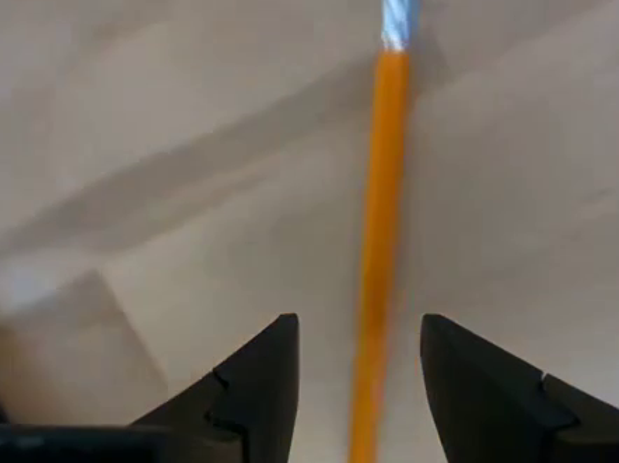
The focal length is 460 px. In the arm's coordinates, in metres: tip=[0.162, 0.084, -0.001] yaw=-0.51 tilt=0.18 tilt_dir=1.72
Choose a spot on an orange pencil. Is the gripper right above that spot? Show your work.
Orange pencil: at (376, 265)
Going straight down, the gripper lands at: (349, 318)
Gap right in the picture ~ 0.006 m
Gap up in the picture ~ 0.015 m
Picture right, in the arm's axes = (cos(yaw), sin(yaw)) = (cos(-0.51), sin(-0.51)) = (0.873, -0.488)
Picture up, in the arm's axes = (-sin(yaw), cos(yaw)) = (0.488, 0.873)
Move = gap right * picture right + gap up * picture up = 0.006 * (0.873, -0.488) + 0.015 * (0.488, 0.873) = (0.013, 0.010) m
Goal = tip + move = (0.162, 0.084) + (0.013, 0.010) = (0.175, 0.094) m
Length of the move = sqrt(0.013**2 + 0.010**2) = 0.016 m
Lined up (within 0.02 m)? 0.016 < 0.02, so yes
